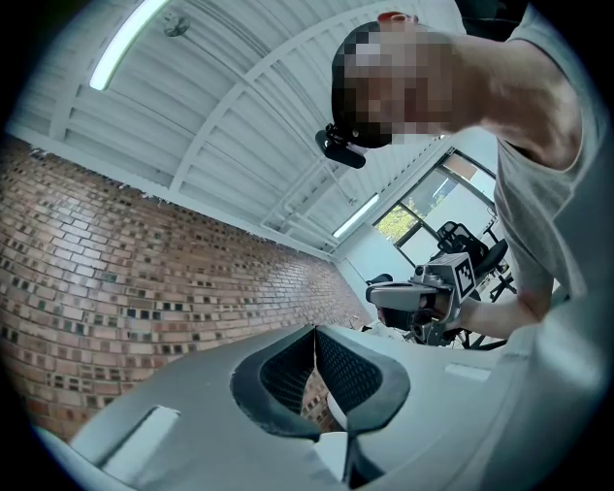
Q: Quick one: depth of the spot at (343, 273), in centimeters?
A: 340.3 cm.
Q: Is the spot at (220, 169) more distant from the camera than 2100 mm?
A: No.
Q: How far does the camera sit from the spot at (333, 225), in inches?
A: 126.8 in.
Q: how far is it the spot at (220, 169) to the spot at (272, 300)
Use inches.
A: 64.0 in.
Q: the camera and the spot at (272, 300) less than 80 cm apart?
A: No.
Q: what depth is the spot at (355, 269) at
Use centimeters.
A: 328.9 cm.
